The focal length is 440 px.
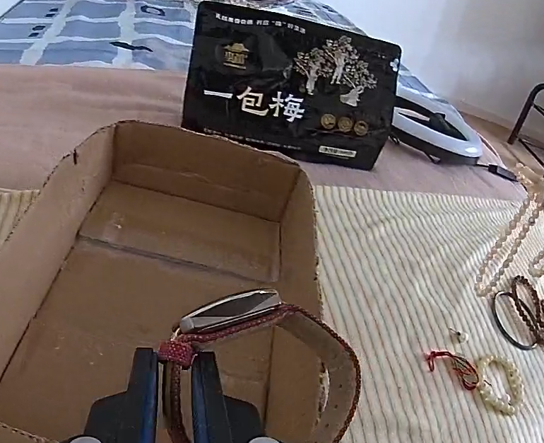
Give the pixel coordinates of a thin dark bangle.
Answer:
[507,311]

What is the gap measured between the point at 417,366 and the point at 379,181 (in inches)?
9.97

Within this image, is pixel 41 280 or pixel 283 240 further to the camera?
pixel 283 240

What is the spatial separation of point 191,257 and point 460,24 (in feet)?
6.52

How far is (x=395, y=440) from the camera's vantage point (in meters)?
0.26

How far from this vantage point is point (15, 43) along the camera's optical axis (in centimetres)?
63.2

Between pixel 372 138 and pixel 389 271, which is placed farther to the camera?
pixel 372 138

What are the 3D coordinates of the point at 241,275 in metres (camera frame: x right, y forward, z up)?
(-0.022, 0.319, -0.039)

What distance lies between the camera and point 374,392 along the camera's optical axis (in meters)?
0.28

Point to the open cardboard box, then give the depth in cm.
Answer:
[301, 231], 31.3 cm

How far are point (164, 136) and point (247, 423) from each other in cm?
29.2

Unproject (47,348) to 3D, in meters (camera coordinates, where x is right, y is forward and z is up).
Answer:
(-0.130, 0.225, -0.075)

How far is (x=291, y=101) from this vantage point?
1.531ft

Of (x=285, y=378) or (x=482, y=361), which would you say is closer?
(x=285, y=378)

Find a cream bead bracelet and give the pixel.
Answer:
[500,383]

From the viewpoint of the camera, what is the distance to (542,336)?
0.37m

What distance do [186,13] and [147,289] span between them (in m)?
0.86

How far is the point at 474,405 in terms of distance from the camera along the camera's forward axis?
0.29m

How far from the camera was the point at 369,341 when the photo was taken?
31.2 centimetres

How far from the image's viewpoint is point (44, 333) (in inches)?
9.11
